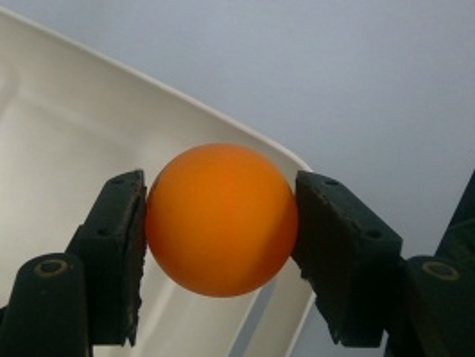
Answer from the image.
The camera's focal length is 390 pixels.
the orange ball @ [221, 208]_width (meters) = 0.035
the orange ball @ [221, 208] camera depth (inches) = 3.2
